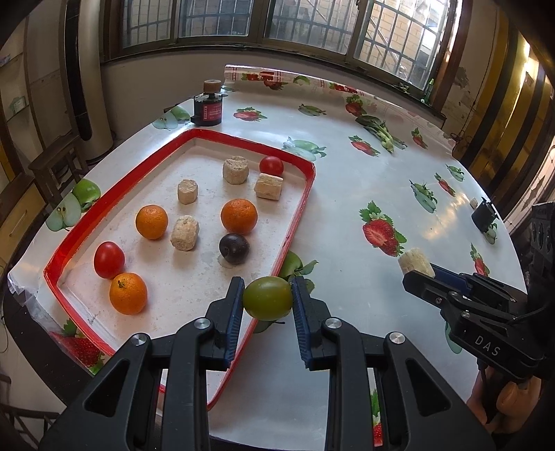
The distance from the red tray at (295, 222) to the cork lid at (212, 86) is 30 centimeters.
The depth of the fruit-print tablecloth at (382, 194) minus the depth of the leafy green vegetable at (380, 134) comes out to -15 centimeters.
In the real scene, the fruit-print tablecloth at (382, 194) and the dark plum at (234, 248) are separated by 26 centimeters, point to point.
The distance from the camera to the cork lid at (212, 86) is 32 centimeters.
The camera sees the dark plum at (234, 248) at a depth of 18 centimeters.
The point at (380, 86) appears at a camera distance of 100 centimeters.
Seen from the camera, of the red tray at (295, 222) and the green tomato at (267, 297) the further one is the red tray.
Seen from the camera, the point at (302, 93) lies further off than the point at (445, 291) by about 45 centimeters.
